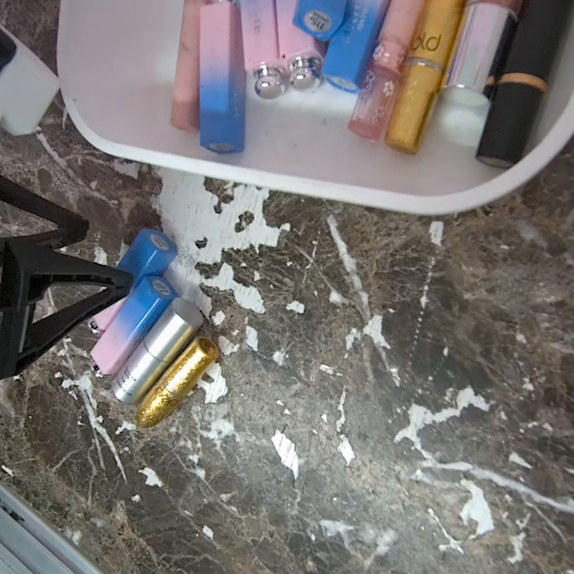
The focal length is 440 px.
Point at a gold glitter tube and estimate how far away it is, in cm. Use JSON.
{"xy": [200, 355], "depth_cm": 26.4}
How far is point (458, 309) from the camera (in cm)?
21.8
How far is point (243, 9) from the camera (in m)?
0.231
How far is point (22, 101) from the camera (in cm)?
17.4
